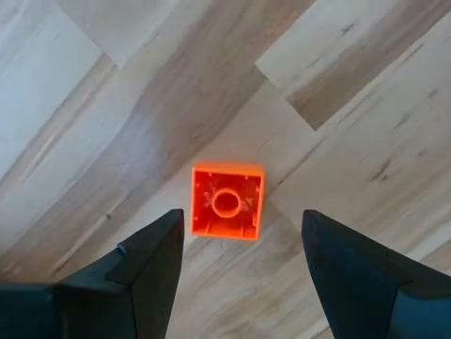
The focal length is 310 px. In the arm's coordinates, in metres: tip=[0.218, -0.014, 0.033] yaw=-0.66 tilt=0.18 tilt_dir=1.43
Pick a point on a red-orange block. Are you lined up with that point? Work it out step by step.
Red-orange block: pixel (227, 200)
Where the gripper would land: (248, 200)
Error right in the picture ~ -0.009 m
Error up in the picture ~ 0.000 m
Picture right, in the arm's axes = (cos(yaw), sin(yaw)) = (cos(-0.66), sin(-0.66)) = (0.790, -0.613)
Picture up, in the arm's axes = (-sin(yaw), cos(yaw)) = (0.613, 0.790)
Move = error right * picture right + error up * picture up = -0.009 * (0.790, -0.613) + 0.000 * (0.613, 0.790) = (-0.007, 0.006) m
New position = tip + move = (0.218, -0.014) + (-0.007, 0.006) = (0.211, -0.008) m
Distance to move = sqrt((-0.007)**2 + 0.006**2) = 0.009 m
Lined up (within 0.02 m)? 0.009 < 0.02, so yes
